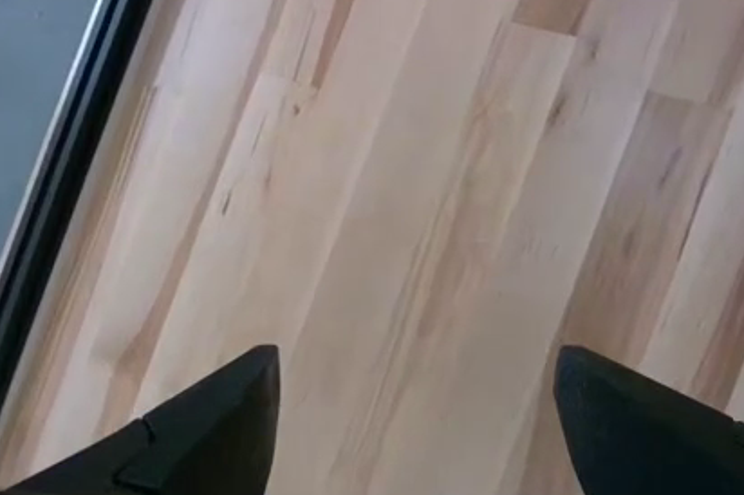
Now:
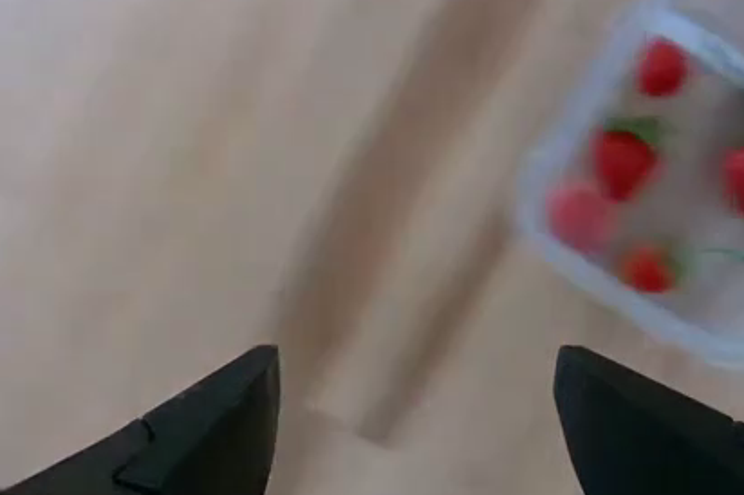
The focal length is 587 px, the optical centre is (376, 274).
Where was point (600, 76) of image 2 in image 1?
out of view
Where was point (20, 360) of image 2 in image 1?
out of view
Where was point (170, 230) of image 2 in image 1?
[416, 379]
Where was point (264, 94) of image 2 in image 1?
[482, 248]
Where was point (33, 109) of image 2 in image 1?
[285, 290]
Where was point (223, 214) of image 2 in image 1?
[461, 359]
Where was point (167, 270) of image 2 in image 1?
[418, 416]
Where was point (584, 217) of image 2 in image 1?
out of view
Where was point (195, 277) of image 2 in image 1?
[445, 419]
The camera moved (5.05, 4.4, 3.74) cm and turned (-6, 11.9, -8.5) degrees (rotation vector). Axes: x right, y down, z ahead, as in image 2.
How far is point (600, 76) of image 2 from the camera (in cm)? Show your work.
Match in image 1: out of view, so can't triangulate
Estimated depth: about 28.2 cm
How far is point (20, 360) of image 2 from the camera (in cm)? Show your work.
Match in image 1: out of view, so can't triangulate
Estimated depth: about 29.4 cm
